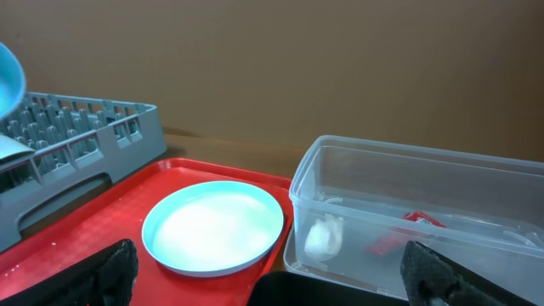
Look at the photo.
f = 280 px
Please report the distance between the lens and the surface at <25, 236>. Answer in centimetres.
37 centimetres
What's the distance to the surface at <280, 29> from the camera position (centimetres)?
54 centimetres
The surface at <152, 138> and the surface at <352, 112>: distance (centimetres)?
43 centimetres
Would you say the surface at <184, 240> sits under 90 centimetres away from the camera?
Yes
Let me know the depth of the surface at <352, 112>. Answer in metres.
0.57 metres
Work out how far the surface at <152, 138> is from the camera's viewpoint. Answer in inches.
24 inches
